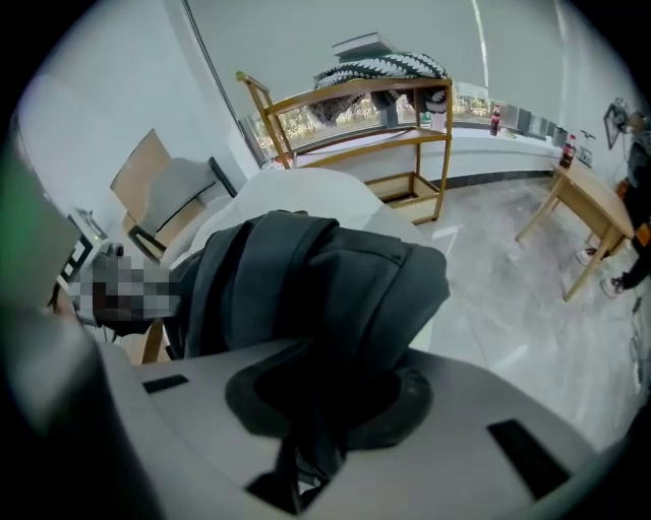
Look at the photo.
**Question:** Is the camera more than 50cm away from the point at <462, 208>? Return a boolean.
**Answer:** True

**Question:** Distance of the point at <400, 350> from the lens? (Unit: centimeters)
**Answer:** Somewhere near 6.7cm.

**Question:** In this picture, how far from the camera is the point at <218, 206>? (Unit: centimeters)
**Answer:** 66.5cm.

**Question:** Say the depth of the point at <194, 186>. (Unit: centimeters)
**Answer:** Depth: 62.5cm.

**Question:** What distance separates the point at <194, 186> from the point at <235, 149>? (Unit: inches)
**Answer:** Somewhere around 11.7in.

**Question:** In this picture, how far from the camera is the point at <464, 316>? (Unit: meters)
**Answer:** Looks like 0.460m.

